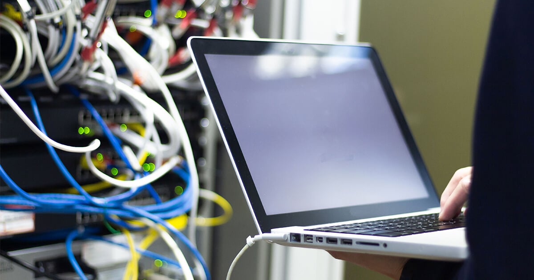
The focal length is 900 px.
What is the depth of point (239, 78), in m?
1.12
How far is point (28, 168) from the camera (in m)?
1.23
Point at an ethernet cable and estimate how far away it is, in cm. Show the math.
Position in the image: (219, 203)
Edges: (214, 192), (215, 226)
Span in the image = √((215 − 214)² + (226 − 192)²) = 34 px
Real span ≈ 5.7 cm
Distance from the camera = focal length × real span / span in the image = 900 × 5.7 / 34 = 150.9 cm
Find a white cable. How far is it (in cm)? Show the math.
Position in the image: (171, 106)
Edges: (111, 22), (194, 244)
Span in the image = √((194 − 111)² + (244 − 22)²) = 237 px
Real span ≈ 34.1 cm
Distance from the camera = focal length × real span / span in the image = 900 × 34.1 / 237 = 129.5 cm
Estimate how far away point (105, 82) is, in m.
1.26
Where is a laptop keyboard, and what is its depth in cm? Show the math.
Position in the image: (397, 226)
Edges: (306, 229), (464, 222)
Span in the image = √((464 − 306)² + (229 − 222)²) = 158 px
Real span ≈ 18.9 cm
Distance from the camera = focal length × real span / span in the image = 900 × 18.9 / 158 = 107.7 cm
